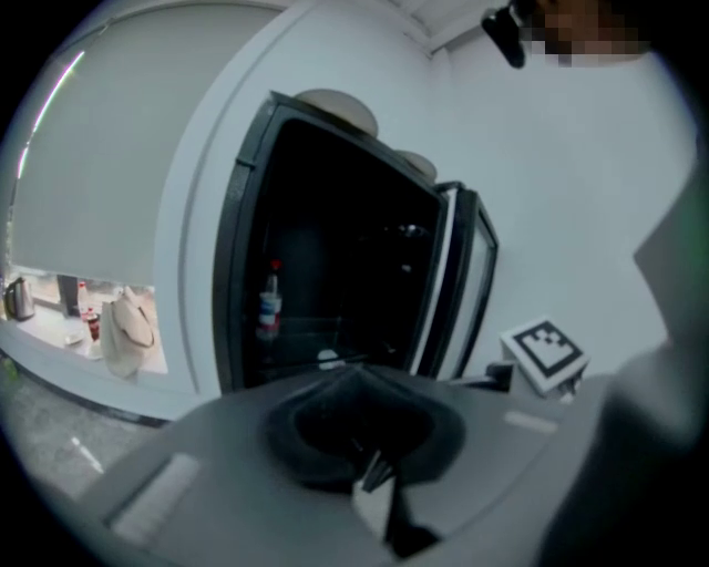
### For this image, determine the depth of the bottle at (268, 311).
410 millimetres

### For this image, determine the depth of the spot at pixel (234, 375).
165 millimetres

### For this image, determine the depth of the spot at pixel (216, 285).
145 millimetres

### For this image, determine the depth of the spot at pixel (217, 195).
387 millimetres

